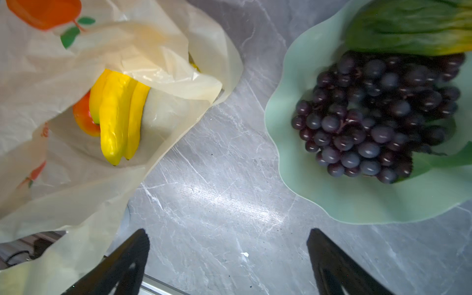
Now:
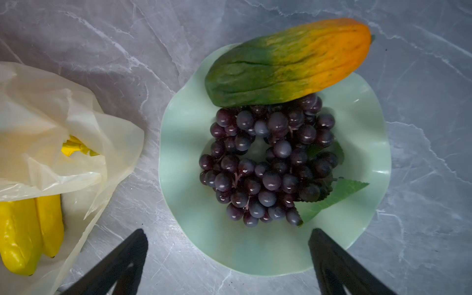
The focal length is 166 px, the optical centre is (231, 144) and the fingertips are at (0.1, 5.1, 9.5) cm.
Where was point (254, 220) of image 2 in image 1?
[340, 170]
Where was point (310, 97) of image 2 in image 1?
[460, 59]
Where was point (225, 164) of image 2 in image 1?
[335, 109]
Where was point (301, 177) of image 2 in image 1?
[409, 139]
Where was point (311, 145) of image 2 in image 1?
[427, 113]
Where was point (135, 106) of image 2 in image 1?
[237, 41]
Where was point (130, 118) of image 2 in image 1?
[237, 49]
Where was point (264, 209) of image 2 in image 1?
[359, 160]
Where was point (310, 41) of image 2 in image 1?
out of view
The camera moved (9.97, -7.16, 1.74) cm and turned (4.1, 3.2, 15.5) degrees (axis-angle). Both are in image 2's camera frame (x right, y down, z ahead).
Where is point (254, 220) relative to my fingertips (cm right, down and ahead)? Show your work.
Match in image 1: (340, 170)
Lens distortion: small
With the camera's turn undone = (340, 170) rotated by (-4.1, -3.2, -15.5) degrees = (332, 153)
Parallax in x = 332 − 254 = 78 px
Pixels from centre = 332 − 231 = 101 px
Depth = (focal length × move right − pixels from centre × move ahead) ÷ parallax = (166 × 9.97 − 101 × 1.74) ÷ 78 = (1655.02 − 175.74) ÷ 78 = 1479.28 ÷ 78 = 19.0 cm
Right of the camera ≈ 2.6 cm
Down from the camera ≈ 8.2 cm
Offset = (right, down, depth) − fingertips = (2.6, 8.2, 19.0) − (0.1, 5.1, 9.5) = (2.5, 3.1, 9.5) cm
Would closing now pinch that exact spot? no
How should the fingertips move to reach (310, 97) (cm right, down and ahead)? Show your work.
Match in image 1: (460, 59)
Lens distortion: small
With the camera's turn undone = (460, 59) rotated by (-4.1, -3.2, -15.5) degrees = (401, 28)
Parallax in x = 401 − 310 = 91 px
Pixels from centre = 401 − 231 = 170 px
Depth = (focal length × move right − pixels from centre × move ahead) ÷ parallax = (166 × 9.97 − 170 × 1.74) ÷ 91 = (1655.02 − 295.8) ÷ 91 = 1359.22 ÷ 91 = 14.9 cm
Right of the camera ≈ 7.2 cm
Down from the camera ≈ -3.9 cm
Offset = (right, down, depth) − fingertips = (7.2, -3.9, 14.9) − (0.1, 5.1, 9.5) = (7.1, -9.0, 5.4) cm
Would closing now pinch that exact spot? no
